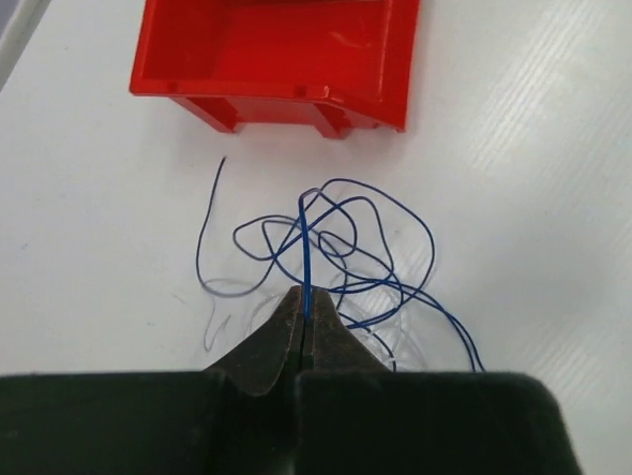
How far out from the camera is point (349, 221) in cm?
30.8

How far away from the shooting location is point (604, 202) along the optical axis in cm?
25.6

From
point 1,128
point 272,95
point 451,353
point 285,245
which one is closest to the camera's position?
point 272,95

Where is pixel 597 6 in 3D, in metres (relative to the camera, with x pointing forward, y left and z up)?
(0.269, -0.183, 0.149)

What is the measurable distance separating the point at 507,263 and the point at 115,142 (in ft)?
1.129

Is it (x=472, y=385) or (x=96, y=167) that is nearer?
(x=472, y=385)

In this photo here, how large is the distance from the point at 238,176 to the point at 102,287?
0.531 feet

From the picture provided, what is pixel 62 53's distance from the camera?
41.8cm

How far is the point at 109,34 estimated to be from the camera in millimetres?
400

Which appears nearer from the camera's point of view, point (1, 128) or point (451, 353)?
point (451, 353)

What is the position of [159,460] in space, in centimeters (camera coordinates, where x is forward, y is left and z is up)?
(2.9, 1.1, -1.6)

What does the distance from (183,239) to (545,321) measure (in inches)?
10.90

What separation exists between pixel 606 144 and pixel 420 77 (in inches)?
5.09

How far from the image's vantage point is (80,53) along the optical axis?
1.345 ft

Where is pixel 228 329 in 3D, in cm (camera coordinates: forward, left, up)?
(33.0, 6.9, -7.3)

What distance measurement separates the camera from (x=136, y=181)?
0.373 metres

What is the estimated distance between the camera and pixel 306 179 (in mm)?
322

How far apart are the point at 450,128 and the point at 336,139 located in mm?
82

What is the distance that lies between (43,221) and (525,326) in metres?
0.425

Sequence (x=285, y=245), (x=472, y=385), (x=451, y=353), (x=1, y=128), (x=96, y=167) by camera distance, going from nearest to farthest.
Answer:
(x=472, y=385) < (x=451, y=353) < (x=285, y=245) < (x=96, y=167) < (x=1, y=128)

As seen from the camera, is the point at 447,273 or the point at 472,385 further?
the point at 447,273

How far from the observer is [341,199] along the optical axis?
312 mm

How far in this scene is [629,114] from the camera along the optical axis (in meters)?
0.257
